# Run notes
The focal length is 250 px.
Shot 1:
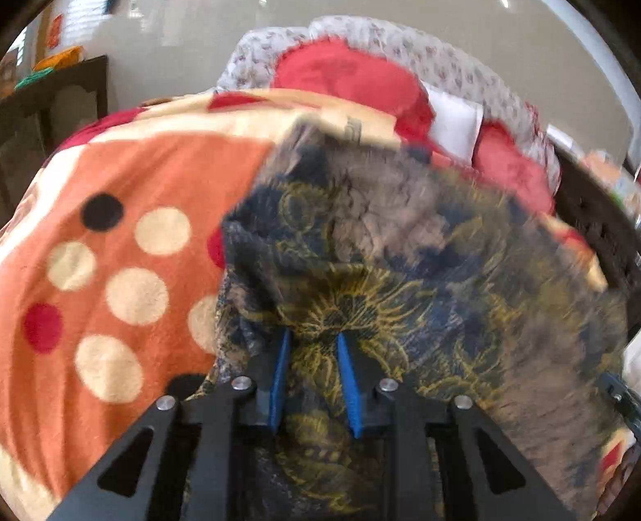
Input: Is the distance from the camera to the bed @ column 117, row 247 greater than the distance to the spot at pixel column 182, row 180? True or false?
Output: false
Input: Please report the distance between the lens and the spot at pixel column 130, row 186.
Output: approx. 129 mm
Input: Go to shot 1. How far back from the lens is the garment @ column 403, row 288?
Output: approx. 116 mm
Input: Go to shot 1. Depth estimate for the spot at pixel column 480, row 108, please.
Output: approx. 568 mm
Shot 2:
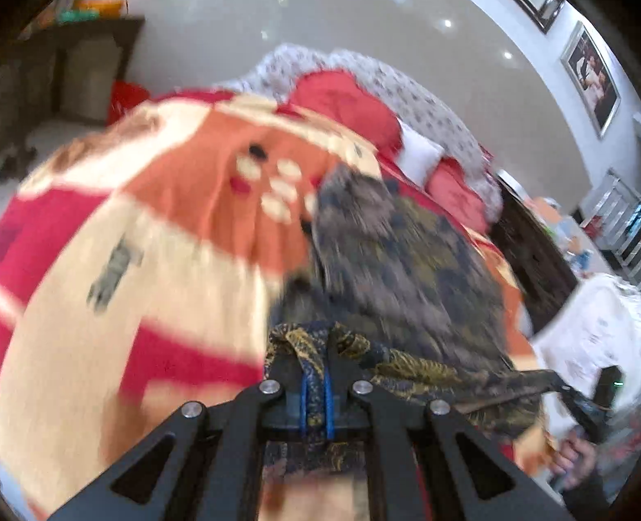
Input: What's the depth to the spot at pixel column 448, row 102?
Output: approx. 1004 mm
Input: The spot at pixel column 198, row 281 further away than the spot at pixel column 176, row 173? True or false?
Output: false
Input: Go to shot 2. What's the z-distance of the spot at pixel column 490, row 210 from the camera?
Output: approx. 1087 mm
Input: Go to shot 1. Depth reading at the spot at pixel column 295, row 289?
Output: approx. 103 mm
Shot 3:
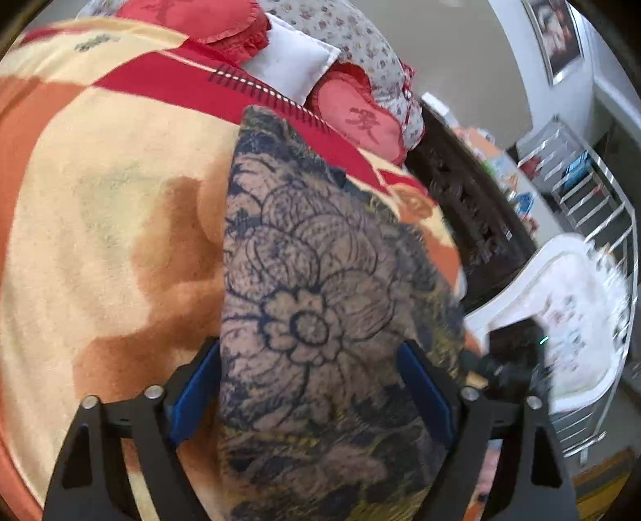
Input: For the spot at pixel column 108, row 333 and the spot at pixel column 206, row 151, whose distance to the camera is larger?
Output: the spot at pixel column 206, row 151
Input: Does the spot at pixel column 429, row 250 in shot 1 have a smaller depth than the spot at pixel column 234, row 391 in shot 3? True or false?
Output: false
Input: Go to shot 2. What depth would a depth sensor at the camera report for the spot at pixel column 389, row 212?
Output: approx. 356 mm
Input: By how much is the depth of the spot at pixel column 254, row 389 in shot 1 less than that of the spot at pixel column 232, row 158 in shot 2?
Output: 198 mm
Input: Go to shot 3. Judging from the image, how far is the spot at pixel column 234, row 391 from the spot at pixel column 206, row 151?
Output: approx. 115 mm
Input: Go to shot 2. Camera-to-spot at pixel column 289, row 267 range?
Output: approx. 235 mm
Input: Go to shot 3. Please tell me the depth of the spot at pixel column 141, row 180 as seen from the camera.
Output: approx. 87 mm
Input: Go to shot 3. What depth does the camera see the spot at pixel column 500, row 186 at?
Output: approx. 861 mm
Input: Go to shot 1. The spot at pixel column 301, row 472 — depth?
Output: approx. 69 mm
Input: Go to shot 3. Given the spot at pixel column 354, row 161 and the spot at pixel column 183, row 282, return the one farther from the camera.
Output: the spot at pixel column 354, row 161
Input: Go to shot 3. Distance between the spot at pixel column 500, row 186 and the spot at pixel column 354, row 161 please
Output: approx. 976 mm
